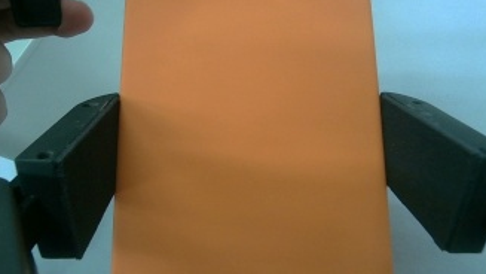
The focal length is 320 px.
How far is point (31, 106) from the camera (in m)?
0.234
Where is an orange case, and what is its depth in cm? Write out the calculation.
Location: (250, 209)
Edge pixels: (121, 119), (379, 119)
Size in the image = 379 - 121 = 258 px
True size ≈ 7.0 cm
Distance from the camera = focal length × true size / size in the image = 320 × 7.0 / 258 = 8.7 cm
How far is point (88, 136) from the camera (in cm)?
6.9
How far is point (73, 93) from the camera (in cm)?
25.2
